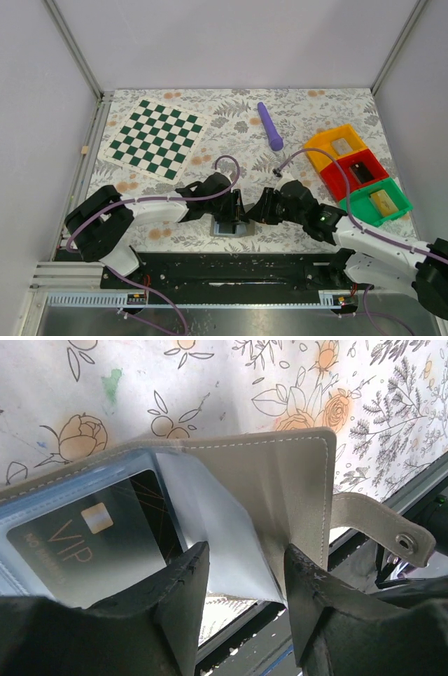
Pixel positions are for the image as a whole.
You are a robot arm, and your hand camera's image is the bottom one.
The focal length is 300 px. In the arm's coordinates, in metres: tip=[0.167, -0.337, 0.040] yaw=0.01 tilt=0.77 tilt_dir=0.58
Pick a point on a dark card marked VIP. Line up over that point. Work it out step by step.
Dark card marked VIP: pixel (91, 536)
Going straight down, the gripper lands at: (244, 548)
Error right in the image: about -0.061 m
Error up in the image: about 0.018 m
Image right, in the arm's axes = (cos(yaw), sin(yaw)) = (cos(0.01), sin(0.01)) = (1.000, 0.010)
Image up, in the arm's axes = (-sin(yaw), cos(yaw)) = (-0.010, 1.000)
Move = error right * image right + error up * image up = -0.061 * (1.000, 0.010) + 0.018 * (-0.010, 1.000) = (-0.061, 0.017) m
Target = tip + move = (0.167, -0.337) + (-0.061, 0.017) = (0.106, -0.320) m
Length of the move = sqrt((-0.061)^2 + 0.017^2) = 0.063 m
Lined up before the move (within 0.02 m)? 0.063 >= 0.02, so no
